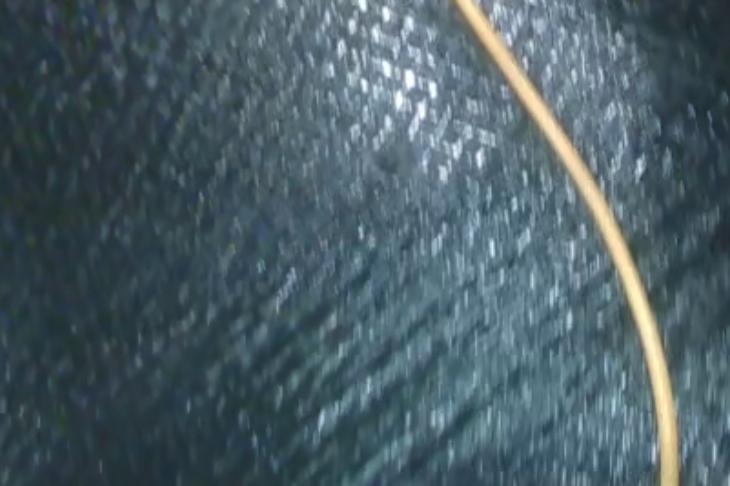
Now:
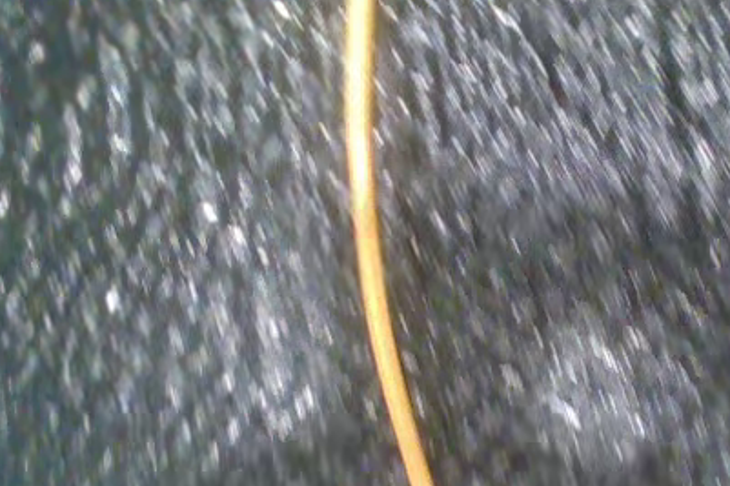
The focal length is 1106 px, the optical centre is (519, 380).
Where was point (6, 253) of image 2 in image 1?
out of view
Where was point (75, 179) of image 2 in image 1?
out of view
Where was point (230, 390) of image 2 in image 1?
out of view
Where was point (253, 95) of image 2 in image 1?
out of view
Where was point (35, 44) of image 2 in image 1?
out of view
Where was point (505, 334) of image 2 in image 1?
out of view
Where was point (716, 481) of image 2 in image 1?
out of view
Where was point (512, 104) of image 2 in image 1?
out of view
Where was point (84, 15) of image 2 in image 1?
out of view
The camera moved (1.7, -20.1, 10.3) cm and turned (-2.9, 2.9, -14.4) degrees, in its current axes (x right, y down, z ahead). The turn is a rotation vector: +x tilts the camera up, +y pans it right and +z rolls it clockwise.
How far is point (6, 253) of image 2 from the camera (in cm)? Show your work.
Match in image 1: out of view, so can't triangulate
Depth ≈ 28.8 cm
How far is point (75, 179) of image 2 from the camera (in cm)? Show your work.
Match in image 1: out of view, so can't triangulate
Depth ≈ 29.0 cm
